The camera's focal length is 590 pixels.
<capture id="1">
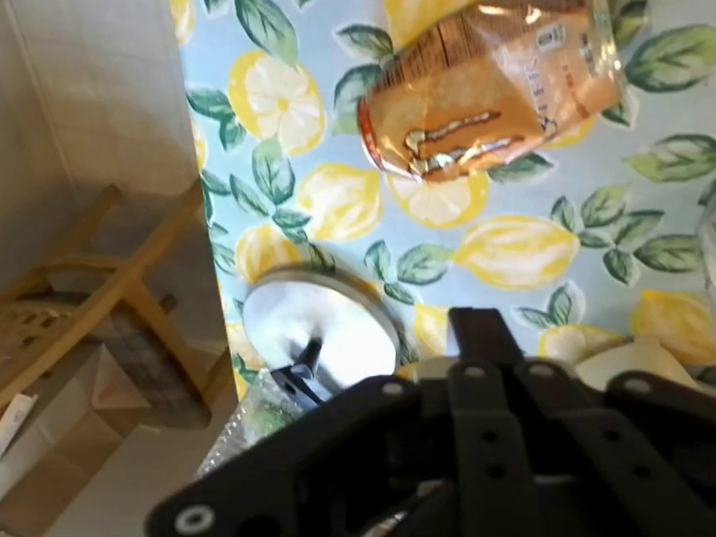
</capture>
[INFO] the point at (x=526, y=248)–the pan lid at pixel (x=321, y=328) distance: 19.8 centimeters
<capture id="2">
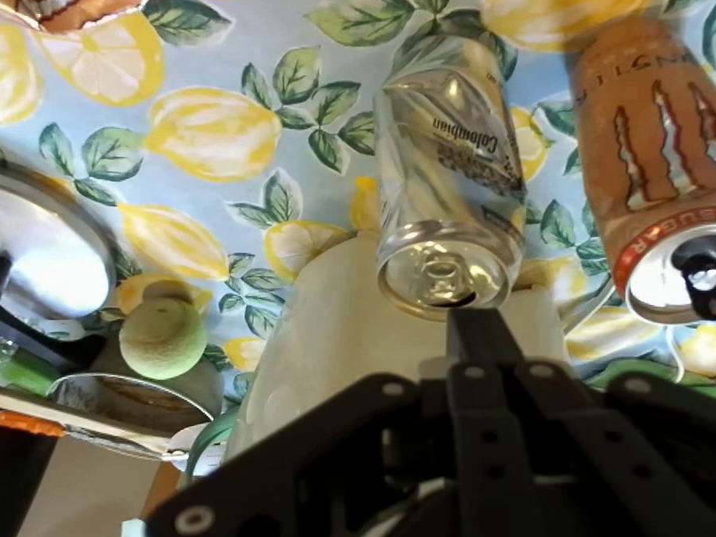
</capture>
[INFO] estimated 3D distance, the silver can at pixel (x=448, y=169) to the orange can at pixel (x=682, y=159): 9.0 centimeters
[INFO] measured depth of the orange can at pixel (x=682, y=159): 22.3 centimeters
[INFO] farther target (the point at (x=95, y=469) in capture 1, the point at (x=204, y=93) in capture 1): The point at (x=95, y=469) in capture 1
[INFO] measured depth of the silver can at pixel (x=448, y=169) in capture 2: 24.7 centimeters
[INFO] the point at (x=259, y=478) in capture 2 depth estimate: 9.4 centimeters
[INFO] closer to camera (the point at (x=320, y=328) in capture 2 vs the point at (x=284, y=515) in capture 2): The point at (x=284, y=515) in capture 2
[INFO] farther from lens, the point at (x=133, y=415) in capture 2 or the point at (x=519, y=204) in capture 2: The point at (x=133, y=415) in capture 2
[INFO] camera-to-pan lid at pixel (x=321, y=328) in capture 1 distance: 52.7 centimeters
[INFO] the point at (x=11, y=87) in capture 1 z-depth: 138.4 centimeters
